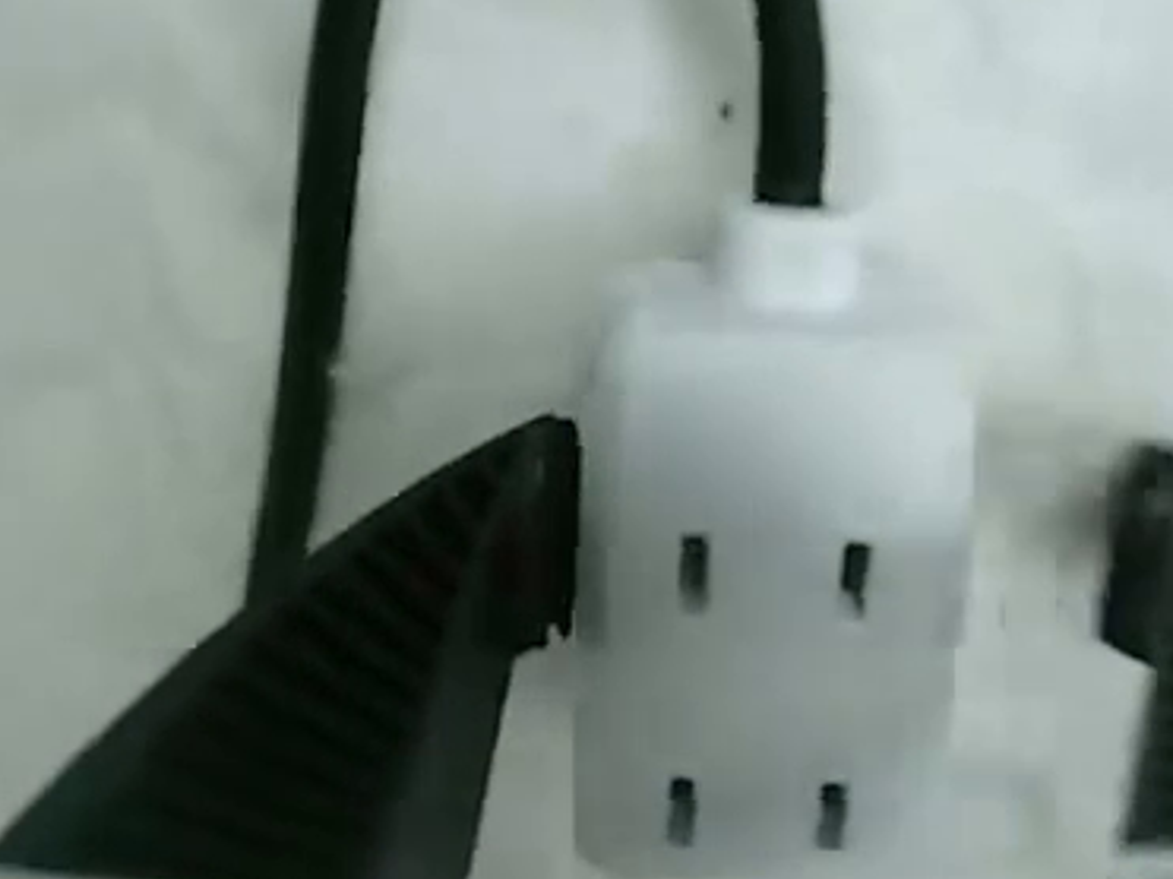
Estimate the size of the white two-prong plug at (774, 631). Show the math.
True size: about 5.8 cm
Endpoints: (774, 210), (774, 871)
Size in pixels = 871 - 210 = 661 px
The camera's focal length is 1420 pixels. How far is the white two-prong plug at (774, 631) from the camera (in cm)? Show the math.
Distance from the camera = focal length * true size / size in pixels = 1420 * 5.8 / 661 = 12.5 cm
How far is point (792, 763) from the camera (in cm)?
12.3
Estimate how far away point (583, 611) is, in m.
0.125
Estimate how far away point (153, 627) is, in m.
0.152
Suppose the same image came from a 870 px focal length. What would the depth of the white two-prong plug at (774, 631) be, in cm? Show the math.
Distance from the camera = focal length * true size / size in pixels = 870 * 5.8 / 661 = 7.6 cm
